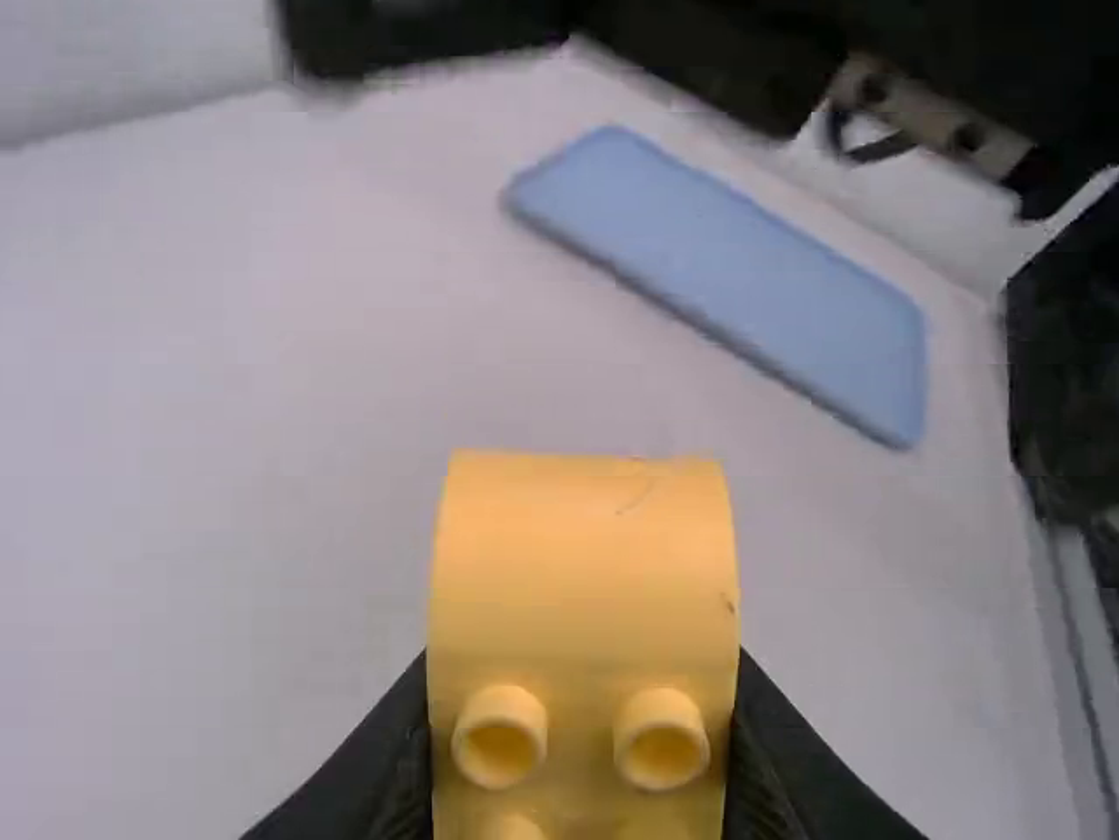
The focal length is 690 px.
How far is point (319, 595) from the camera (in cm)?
27.8
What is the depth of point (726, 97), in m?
0.123
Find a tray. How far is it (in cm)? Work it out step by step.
Pixel: (717, 265)
Opposite edges: (550, 157), (925, 388)
Size in the image = sqrt((925 - 550)^2 + (388 - 157)^2) = 440 px
Real size ≈ 40.7 cm
Distance = focal length * real size / size in the image = 690 * 40.7 / 440 = 63.8 cm
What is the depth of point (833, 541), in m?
0.428
